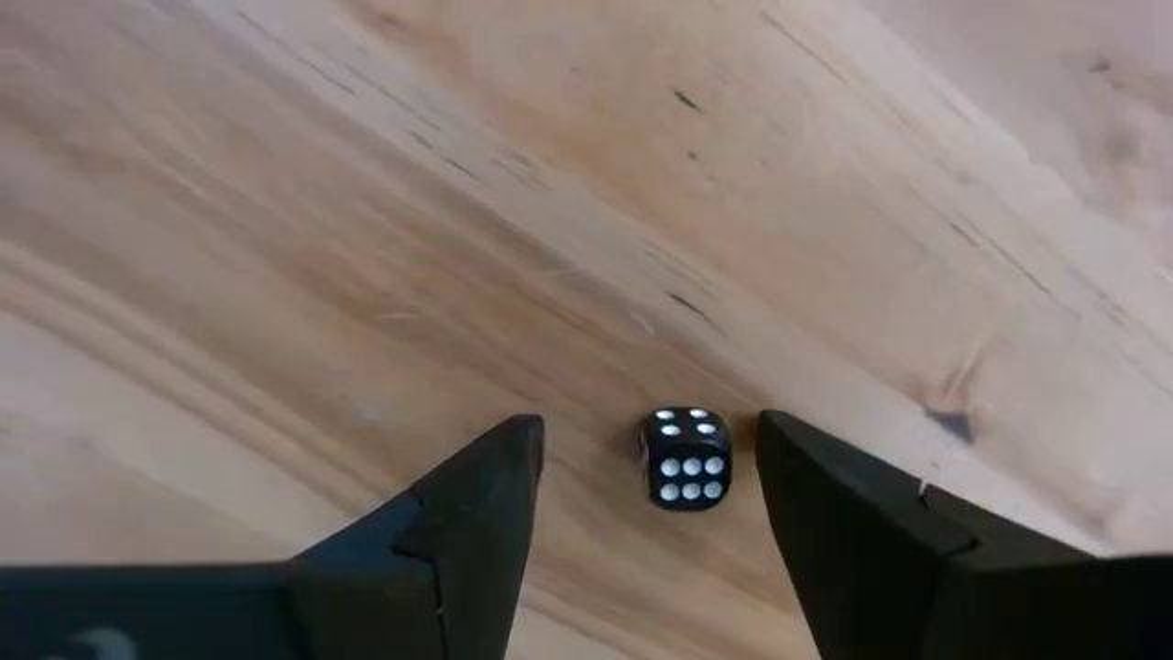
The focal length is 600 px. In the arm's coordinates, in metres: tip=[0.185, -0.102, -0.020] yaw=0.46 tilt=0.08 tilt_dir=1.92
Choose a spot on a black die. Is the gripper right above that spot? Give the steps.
Black die: at (684, 457)
Spot straight below the gripper: (656, 430)
Offset right in the image ~ 0.004 m
Offset up in the image ~ -0.002 m
Image right, in the arm's axes = (cos(yaw), sin(yaw)) = (cos(0.46), sin(0.46)) = (0.896, 0.444)
Image up, in the arm's axes = (-sin(yaw), cos(yaw)) = (-0.444, 0.896)
Move = offset right * image right + offset up * image up = 0.004 * (0.896, 0.444) + (-0.002) * (-0.444, 0.896) = (0.004, 0.000) m
New position = tip + move = (0.185, -0.102) + (0.004, 0.000) = (0.189, -0.102) m
Length of the move = sqrt(0.004**2 + 0.000**2) = 0.004 m
Lined up (within 0.02 m)? 0.004 < 0.02, so yes
